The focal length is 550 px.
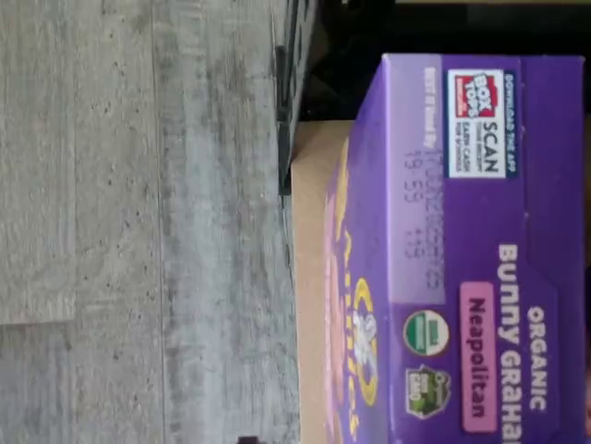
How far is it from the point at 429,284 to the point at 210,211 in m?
0.289

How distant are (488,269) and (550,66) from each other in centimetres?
4.9

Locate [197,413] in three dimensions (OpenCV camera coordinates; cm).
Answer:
(-7.2, 12.3, 37.8)

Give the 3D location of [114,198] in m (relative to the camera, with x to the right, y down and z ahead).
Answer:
(-0.132, -0.023, 0.390)

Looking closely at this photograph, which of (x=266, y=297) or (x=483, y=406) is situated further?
(x=266, y=297)

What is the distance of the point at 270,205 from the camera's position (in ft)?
1.307

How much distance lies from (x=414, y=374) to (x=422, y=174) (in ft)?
0.143

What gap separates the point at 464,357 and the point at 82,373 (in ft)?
1.051

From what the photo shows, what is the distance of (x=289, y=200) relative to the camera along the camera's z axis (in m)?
0.400

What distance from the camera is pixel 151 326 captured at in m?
0.382

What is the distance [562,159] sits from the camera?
126mm

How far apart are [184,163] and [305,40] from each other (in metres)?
0.235

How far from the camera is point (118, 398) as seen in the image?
37.5 cm

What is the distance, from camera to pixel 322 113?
12.88 inches

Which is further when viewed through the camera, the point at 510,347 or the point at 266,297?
the point at 266,297

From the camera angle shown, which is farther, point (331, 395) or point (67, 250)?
point (67, 250)

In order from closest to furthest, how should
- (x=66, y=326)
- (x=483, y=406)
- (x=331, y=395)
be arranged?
1. (x=483, y=406)
2. (x=331, y=395)
3. (x=66, y=326)

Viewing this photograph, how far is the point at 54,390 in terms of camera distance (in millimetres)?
372

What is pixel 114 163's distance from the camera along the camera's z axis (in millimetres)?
392

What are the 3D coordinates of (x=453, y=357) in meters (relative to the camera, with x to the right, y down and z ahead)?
(0.032, 0.027, 0.120)

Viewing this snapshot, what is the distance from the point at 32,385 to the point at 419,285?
1.100ft

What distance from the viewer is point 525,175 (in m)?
0.124

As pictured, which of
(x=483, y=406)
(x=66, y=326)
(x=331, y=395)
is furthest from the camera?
(x=66, y=326)
